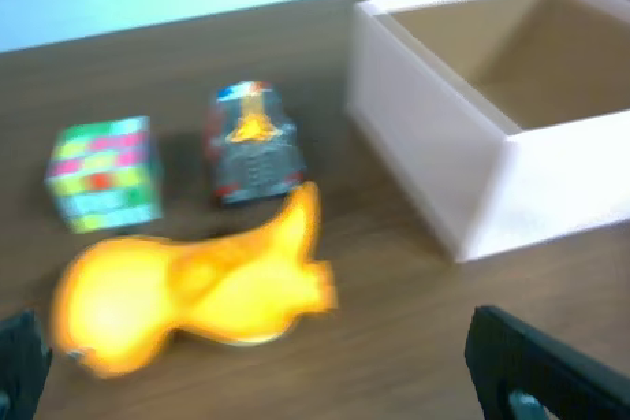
Suppose a robot must pull the coloured cube at pixel (105, 173), not push it, so it ends up further off-centre in the image. Which side of the coloured cube at pixel (105, 173) should the gripper hold, left or right?

left

Is it true or false that the coloured cube at pixel (105, 173) lies on the side of the toy car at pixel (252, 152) opposite the left?

false

